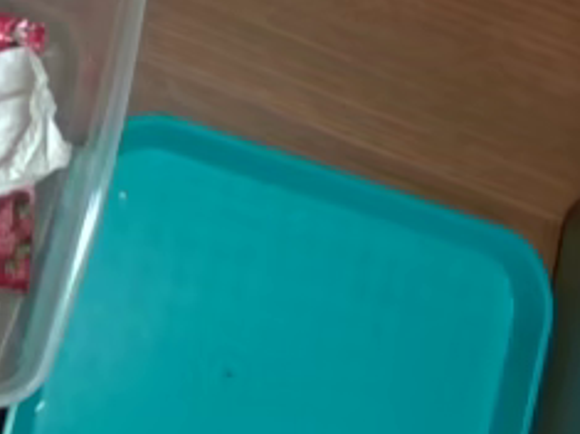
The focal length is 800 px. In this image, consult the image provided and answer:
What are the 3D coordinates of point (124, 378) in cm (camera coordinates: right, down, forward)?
(-8.2, 8.1, 39.1)

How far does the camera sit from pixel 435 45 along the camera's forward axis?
0.506m

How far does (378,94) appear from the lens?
19.05 inches

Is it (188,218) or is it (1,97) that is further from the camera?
(188,218)

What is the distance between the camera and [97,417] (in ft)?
1.254

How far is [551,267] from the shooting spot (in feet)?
1.765

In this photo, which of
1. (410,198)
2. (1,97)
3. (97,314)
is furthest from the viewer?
(410,198)

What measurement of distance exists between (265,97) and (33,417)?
0.686ft

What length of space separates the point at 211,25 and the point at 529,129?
0.706 ft

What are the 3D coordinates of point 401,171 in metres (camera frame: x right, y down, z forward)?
(0.060, -0.025, 0.487)

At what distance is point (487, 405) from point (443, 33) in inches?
8.67

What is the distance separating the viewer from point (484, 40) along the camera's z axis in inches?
20.64

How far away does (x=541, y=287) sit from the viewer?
19.96 inches

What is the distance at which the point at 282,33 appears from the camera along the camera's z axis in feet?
1.497

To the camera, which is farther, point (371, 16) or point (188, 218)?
point (371, 16)

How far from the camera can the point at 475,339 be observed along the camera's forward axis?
0.500 m

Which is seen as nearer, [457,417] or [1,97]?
[1,97]

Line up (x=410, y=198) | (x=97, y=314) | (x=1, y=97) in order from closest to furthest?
(x=1, y=97) < (x=97, y=314) < (x=410, y=198)

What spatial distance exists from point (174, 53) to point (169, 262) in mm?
109

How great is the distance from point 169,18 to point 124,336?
165 mm

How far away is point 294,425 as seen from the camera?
0.437 m

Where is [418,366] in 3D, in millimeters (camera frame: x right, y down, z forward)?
(71, 86, 479)

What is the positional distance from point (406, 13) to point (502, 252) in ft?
0.488
